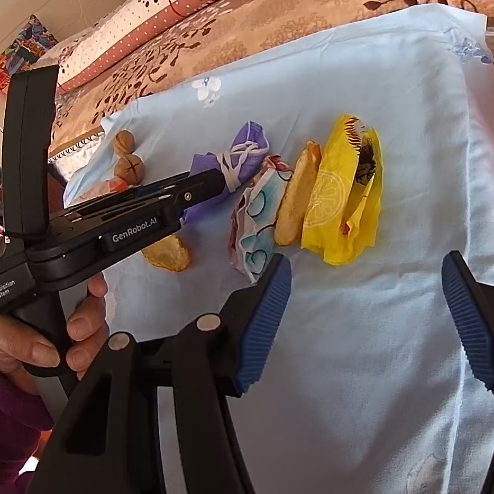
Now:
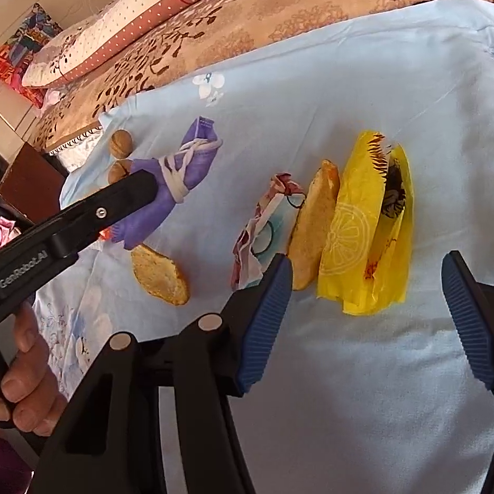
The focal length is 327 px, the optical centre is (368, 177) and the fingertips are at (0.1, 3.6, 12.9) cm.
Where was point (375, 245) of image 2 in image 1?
[350, 203]
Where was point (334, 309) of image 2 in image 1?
[316, 261]
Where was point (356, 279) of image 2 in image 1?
[334, 231]
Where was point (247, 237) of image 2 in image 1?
[243, 201]
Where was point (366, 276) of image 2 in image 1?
[343, 232]
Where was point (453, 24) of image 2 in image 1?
[422, 28]
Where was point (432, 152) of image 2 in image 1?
[400, 133]
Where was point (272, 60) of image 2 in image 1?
[263, 65]
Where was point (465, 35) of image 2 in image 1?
[432, 36]
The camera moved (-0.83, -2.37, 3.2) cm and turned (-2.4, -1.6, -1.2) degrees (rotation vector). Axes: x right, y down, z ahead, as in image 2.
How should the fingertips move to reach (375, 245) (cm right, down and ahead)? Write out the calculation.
Same point in image 1: (350, 203)
Lens distortion: small
With the camera's turn undone = (350, 203) rotated by (2.4, 1.6, 1.2) degrees = (359, 189)
Disparity in y = 189 - 245 = -56 px
Pixels from centre = 189 - 177 = 12 px
Depth = (focal length × move down - pixels from centre × move ahead) / disparity = (327 × (-2.37) - 12 × 3.2) / (-56) = (-774.99 - 38.4) / (-56) = -813.39 / (-56) = 14.5 cm
Right of the camera = (x - centre x) × depth / focal length = (375 - 368) × 14.5 / 327 = 0.3 cm
Down from the camera = (y - centre y) × depth / focal length = (245 - 177) × 14.5 / 327 = 3.0 cm
Offset = (right, down, depth) - fingertips = (0.3, 3.0, 14.5) - (0.1, 3.6, 12.9) = (0.2, -0.6, 1.6) cm
Between the fingers? no
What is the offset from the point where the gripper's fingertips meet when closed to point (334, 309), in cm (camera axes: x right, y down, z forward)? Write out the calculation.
Same point in image 1: (316, 261)
Lens distortion: too large to triangulate
Depth by eye ≈ 14.6 cm
Right of the camera ≈ -1.6 cm
Down from the camera ≈ 6.3 cm
Offset = (right, down, depth) - fingertips = (-1.6, 6.3, 14.6) - (0.1, 3.6, 12.9) = (-1.7, 2.7, 1.7) cm
Between the fingers? no
